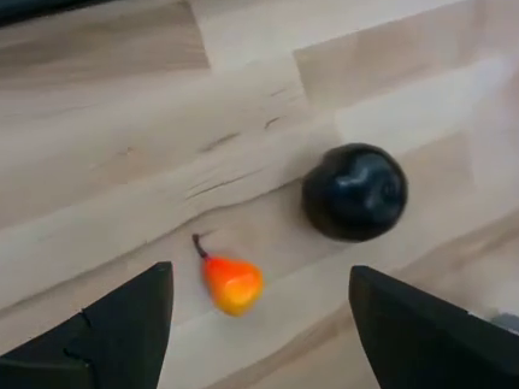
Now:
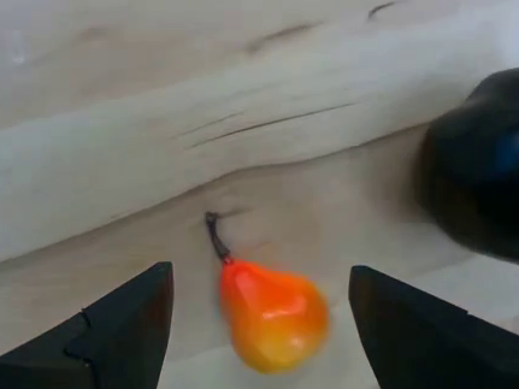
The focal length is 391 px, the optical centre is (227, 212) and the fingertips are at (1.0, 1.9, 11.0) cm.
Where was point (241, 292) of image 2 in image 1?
[214, 274]
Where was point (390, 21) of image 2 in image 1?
[277, 127]
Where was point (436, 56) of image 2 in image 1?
[304, 142]
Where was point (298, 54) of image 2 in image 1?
[230, 149]
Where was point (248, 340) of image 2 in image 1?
[221, 299]
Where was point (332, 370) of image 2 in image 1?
[276, 312]
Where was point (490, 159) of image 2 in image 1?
[326, 192]
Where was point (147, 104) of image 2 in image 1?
[156, 182]
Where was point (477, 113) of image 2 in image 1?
[320, 171]
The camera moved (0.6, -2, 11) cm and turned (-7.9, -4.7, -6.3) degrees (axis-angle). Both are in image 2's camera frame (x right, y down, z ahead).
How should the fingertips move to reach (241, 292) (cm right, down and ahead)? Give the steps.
In image 1: (214, 274)
Lens distortion: small
Corrected for the turn = (214, 274) rotated by (7.9, 4.7, 6.3) degrees = (242, 220)
Parallax in y = 220 − 292 = -72 px
Pixels from centre = 220 − 212 = 8 px
Depth = (focal length × move down − pixels from centre × move ahead) / parallax = (391 × (-2) − 8 × 11) / (-72) = (-782 − 88) / (-72) = -870 / (-72) = 12.1 cm
Right of the camera = (x − centre x) × depth / focal length = (241 − 227) × 12.1 / 391 = 0.4 cm
Down from the camera = (y − centre y) × depth / focal length = (292 − 212) × 12.1 / 391 = 2.5 cm
From the fingertips = (right, down, depth) − fingertips = (0.4, 2.5, 12.1) − (1.0, 1.9, 11.0) = (-0.6, 0.6, 1.1) cm
Between the fingers? maybe
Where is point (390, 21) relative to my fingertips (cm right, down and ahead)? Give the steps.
In image 1: (277, 127)
Lens distortion: small
Corrected for the turn = (277, 127) rotated by (7.9, 4.7, 6.3) degrees = (325, 75)
Parallax in x = 325 − 390 = -65 px
Pixels from centre = 325 − 227 = 98 px
Depth = (focal length × move right − pixels from centre × move ahead) / parallax = (391 × 0.6 − 98 × 11) / (-65) = (234.6 − 1078) / (-65) = -843.4 / (-65) = 13.0 cm
Right of the camera = (x − centre x) × depth / focal length = (390 − 227) × 13.0 / 391 = 5.4 cm
Down from the camera = (y − centre y) × depth / focal length = (21 − 212) × 13.0 / 391 = -6.4 cm
From the fingertips = (right, down, depth) − fingertips = (5.4, -6.4, 13.0) − (1.0, 1.9, 11.0) = (4.4, -8.3, 2.0) cm
Between the fingers? no
